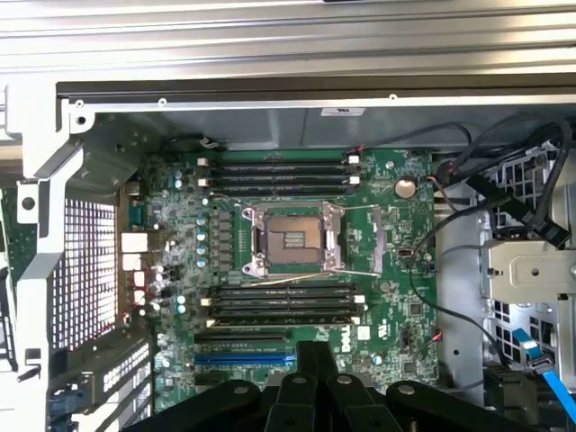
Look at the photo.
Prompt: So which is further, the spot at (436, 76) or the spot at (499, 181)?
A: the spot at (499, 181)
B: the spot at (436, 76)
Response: A

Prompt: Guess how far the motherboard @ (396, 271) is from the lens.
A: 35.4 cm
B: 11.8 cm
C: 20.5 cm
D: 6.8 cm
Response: A

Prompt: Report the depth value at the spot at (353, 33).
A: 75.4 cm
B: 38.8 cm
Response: B

